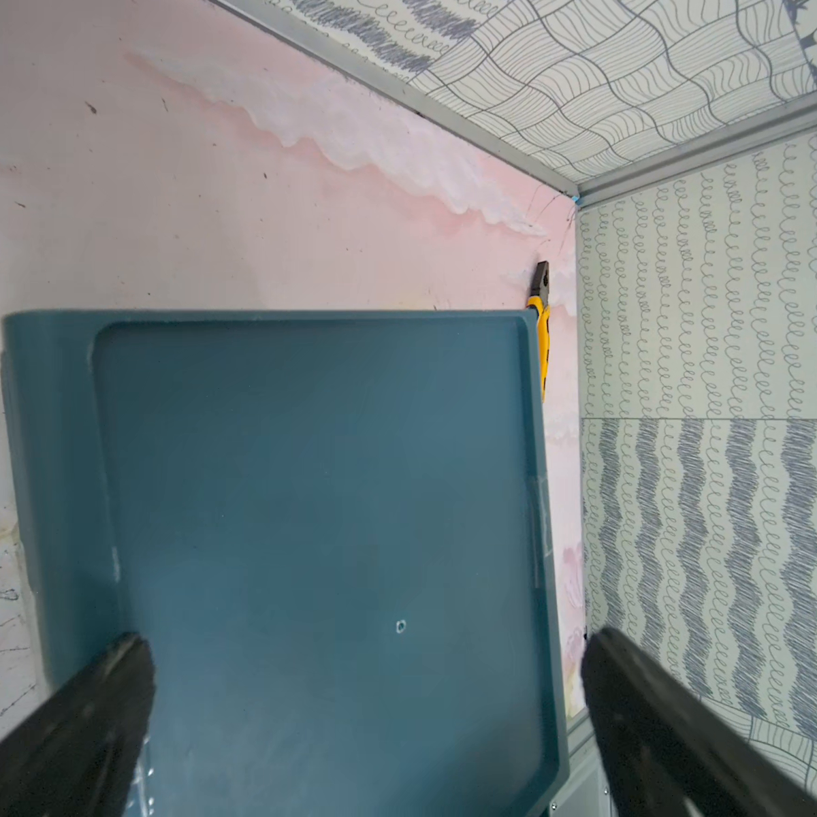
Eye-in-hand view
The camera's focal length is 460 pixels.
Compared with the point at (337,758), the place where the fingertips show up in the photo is higher.
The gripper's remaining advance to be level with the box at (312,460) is 4.7 cm.
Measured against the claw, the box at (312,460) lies left.
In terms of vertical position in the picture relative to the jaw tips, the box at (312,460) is further up.
